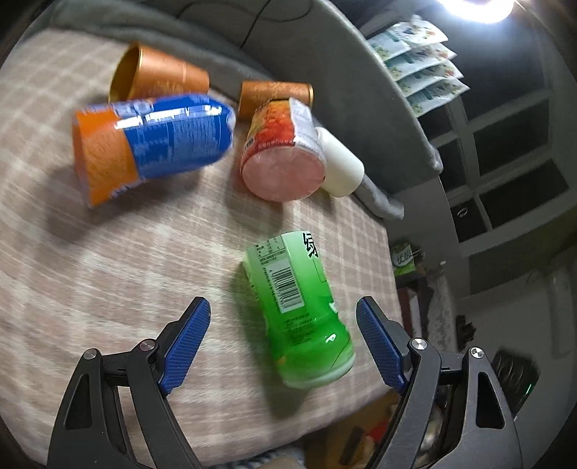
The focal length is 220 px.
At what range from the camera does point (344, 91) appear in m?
0.290

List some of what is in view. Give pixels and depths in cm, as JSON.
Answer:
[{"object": "white cup", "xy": [339, 166], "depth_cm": 27.9}, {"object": "checked cloth", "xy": [108, 271], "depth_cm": 10.8}, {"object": "green cup", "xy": [299, 307], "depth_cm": 14.8}]

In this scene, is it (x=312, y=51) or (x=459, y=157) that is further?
(x=459, y=157)

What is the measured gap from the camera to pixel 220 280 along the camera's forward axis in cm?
16.8

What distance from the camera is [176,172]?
14.5 cm

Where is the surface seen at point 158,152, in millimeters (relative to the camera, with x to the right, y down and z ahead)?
(-77, -54, 112)

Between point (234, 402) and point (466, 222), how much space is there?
219.2cm

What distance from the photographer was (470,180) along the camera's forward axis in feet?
4.327

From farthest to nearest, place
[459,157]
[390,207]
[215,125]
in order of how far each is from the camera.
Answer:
[459,157] > [390,207] > [215,125]

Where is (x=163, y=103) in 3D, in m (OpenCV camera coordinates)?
(-0.078, -0.088, 0.108)

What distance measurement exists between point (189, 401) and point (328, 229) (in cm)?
26.9

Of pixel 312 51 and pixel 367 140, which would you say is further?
pixel 367 140

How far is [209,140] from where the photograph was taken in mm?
140

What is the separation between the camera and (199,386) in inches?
4.82

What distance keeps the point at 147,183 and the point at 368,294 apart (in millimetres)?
336

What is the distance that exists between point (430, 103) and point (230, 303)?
0.641 m

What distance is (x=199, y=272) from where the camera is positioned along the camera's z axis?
6.22 inches

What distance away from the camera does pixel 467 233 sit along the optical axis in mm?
1499
